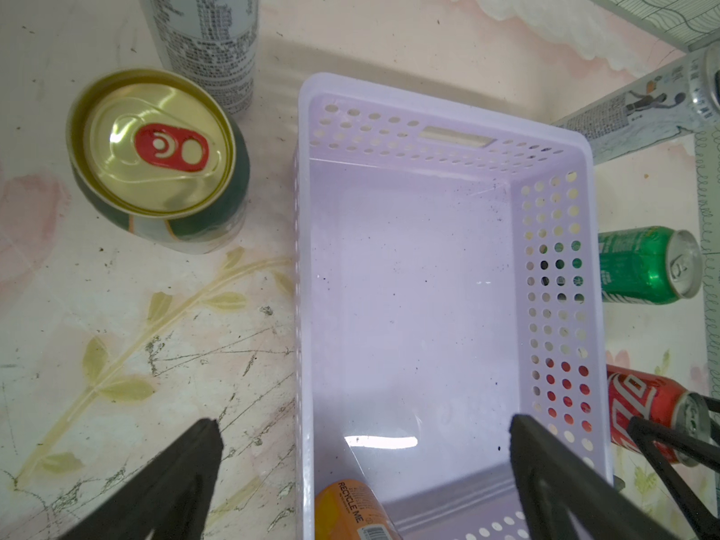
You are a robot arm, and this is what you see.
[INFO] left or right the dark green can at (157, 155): left
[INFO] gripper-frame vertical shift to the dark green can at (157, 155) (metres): 0.070 up
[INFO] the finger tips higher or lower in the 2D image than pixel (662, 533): higher
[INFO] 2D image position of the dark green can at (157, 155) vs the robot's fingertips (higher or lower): higher
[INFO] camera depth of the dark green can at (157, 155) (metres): 0.115
